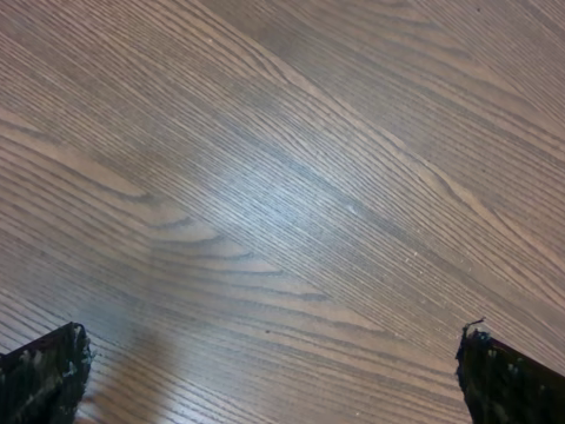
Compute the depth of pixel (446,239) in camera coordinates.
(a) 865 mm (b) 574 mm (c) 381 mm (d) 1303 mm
(c) 381 mm
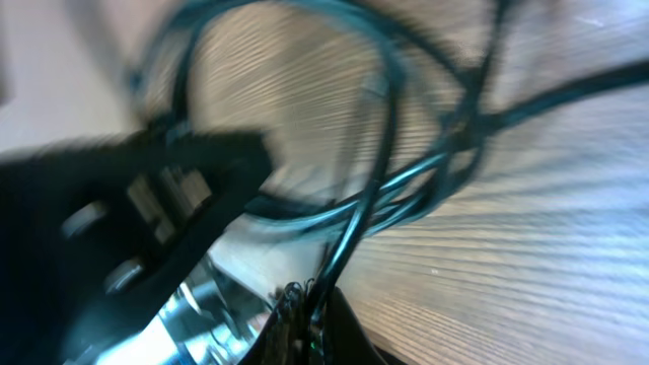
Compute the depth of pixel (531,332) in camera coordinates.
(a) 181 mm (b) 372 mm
(a) 181 mm
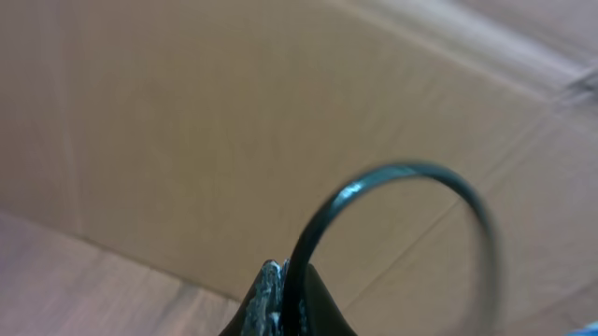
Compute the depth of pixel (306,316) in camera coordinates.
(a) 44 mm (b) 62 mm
(b) 62 mm
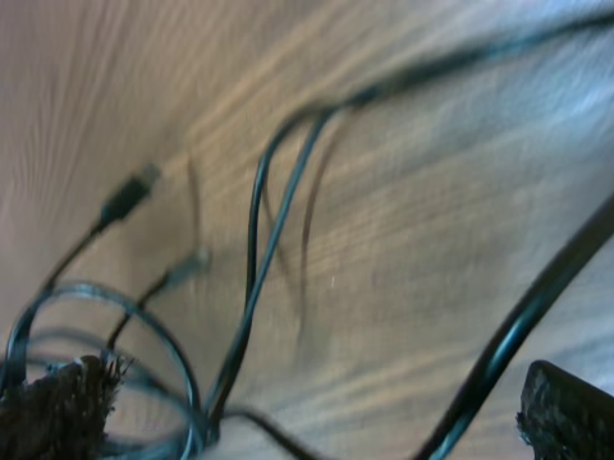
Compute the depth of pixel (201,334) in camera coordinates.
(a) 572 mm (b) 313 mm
(b) 313 mm
